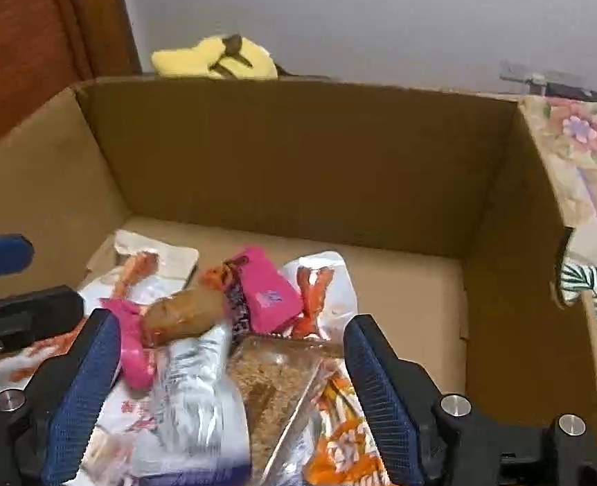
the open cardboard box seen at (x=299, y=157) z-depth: 27 centimeters
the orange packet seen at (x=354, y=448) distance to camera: 19 centimeters
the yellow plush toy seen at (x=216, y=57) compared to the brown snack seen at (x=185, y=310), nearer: the brown snack
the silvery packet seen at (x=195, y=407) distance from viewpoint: 19 centimeters
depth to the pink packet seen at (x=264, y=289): 25 centimeters
